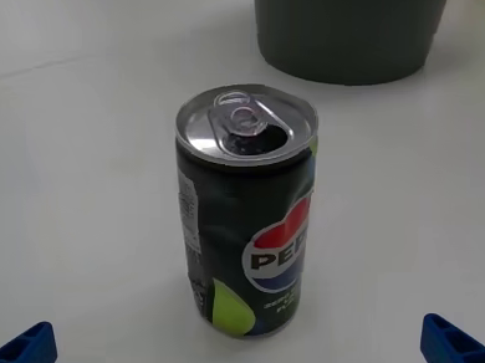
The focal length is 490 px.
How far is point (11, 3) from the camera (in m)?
0.546
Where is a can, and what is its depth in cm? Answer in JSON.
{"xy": [245, 174], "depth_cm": 16.5}
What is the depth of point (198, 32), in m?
0.485
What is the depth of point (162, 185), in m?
0.312
